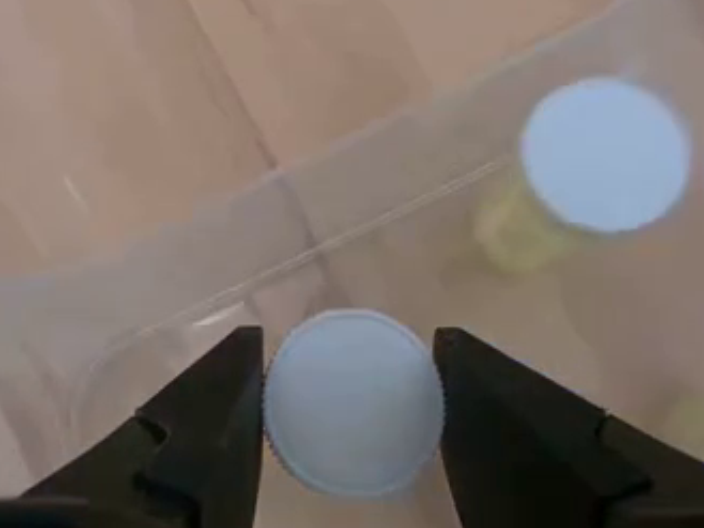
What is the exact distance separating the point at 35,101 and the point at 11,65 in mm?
13

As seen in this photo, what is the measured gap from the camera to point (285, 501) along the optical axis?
6.58 inches

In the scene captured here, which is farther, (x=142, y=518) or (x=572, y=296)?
(x=572, y=296)

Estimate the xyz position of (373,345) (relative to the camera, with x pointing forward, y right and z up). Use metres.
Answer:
(0.099, 0.003, -0.011)

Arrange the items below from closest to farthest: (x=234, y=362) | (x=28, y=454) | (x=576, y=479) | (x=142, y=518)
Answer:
(x=142, y=518), (x=576, y=479), (x=234, y=362), (x=28, y=454)

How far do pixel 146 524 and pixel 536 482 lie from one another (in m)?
0.044

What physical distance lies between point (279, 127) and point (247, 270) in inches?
1.53

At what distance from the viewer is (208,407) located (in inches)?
3.03

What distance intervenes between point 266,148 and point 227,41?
0.033 metres

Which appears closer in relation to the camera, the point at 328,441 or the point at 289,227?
the point at 328,441

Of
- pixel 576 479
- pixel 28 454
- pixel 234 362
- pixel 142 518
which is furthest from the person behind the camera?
pixel 28 454

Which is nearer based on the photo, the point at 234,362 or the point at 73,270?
the point at 234,362

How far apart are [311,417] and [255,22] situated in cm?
12.7

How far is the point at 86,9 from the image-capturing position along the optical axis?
0.186 metres

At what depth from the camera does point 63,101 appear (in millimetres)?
182

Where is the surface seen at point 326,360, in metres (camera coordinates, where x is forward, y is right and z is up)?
(0.098, -0.004, -0.013)

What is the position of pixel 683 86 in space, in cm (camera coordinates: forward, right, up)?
(18.3, 8.5, 4.6)

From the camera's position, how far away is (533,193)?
11.1 cm

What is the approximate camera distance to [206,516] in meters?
0.064

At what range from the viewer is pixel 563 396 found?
8.4cm

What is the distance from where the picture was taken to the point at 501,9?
0.611 feet

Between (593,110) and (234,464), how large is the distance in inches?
3.06

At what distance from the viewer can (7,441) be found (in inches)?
6.64
